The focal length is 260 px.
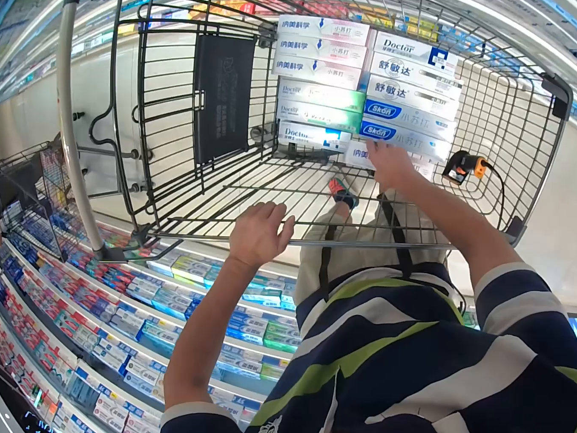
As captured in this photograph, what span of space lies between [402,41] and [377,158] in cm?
31.5

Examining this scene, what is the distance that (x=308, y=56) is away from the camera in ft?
1.809

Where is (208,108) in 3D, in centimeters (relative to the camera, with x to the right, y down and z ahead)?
(-16.3, -21.3, 47.1)

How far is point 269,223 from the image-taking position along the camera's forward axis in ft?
1.359

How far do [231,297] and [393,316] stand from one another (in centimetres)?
23.8

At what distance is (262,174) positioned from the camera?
0.679 m

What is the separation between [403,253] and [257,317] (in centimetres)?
114.2

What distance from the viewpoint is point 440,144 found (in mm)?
560

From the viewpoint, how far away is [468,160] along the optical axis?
53.8 centimetres

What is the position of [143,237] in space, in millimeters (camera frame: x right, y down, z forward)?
(-280, 35, 443)

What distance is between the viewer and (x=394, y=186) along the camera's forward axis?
479 mm

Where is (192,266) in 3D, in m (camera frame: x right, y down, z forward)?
(-0.657, 0.325, 1.658)

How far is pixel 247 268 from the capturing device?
0.406 metres

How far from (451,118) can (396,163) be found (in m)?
0.239

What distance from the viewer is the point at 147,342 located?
3.909 feet

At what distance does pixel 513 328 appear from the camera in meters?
0.146

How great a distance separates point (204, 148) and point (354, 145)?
32.6 centimetres
